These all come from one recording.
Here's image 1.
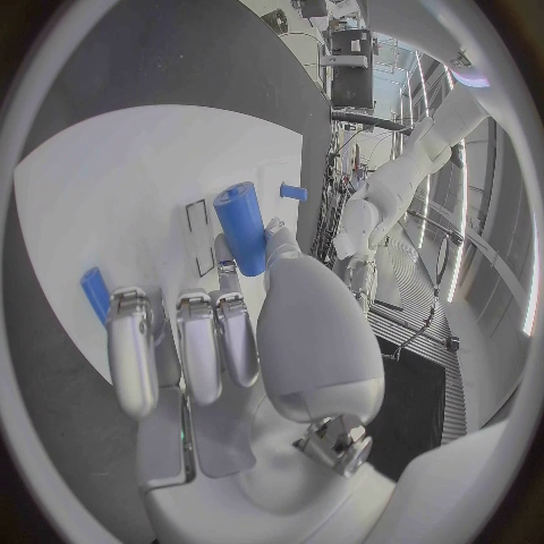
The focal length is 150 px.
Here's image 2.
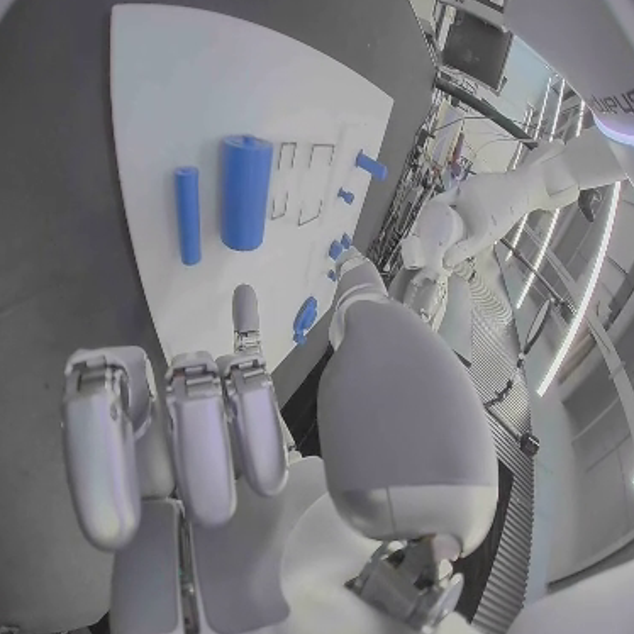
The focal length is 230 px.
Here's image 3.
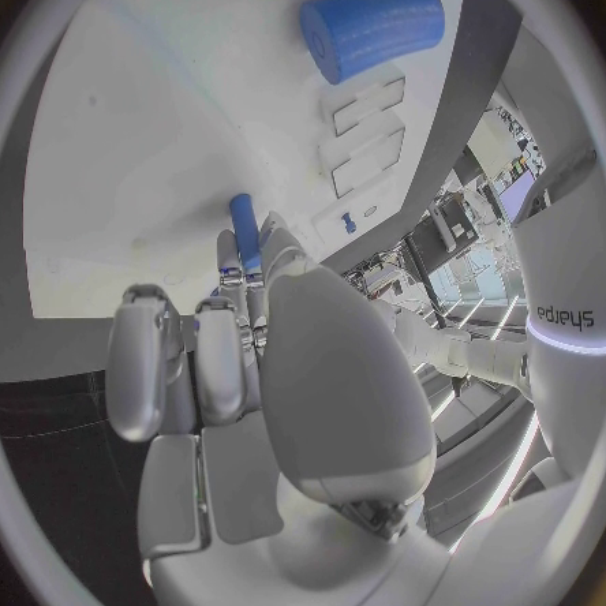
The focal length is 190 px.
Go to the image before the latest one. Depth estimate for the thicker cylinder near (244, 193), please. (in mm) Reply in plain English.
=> Close to 130mm.
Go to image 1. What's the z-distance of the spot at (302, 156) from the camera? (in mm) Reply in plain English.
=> 299mm or so.
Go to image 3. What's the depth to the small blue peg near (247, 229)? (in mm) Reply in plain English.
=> 111mm from the camera.
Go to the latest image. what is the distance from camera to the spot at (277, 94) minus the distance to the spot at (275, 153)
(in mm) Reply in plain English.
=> Roughly -35mm.
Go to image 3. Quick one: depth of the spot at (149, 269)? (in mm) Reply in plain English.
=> It's 129mm away.
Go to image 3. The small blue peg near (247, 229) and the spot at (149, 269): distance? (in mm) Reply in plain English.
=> roughly 105mm
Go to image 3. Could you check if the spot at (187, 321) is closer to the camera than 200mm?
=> No.
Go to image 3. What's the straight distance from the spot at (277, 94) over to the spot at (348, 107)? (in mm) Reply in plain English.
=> ~44mm
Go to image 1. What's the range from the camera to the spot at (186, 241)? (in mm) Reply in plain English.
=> Looks like 125mm.
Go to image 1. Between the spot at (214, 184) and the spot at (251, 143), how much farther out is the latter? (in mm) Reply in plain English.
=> Estimated 26mm.
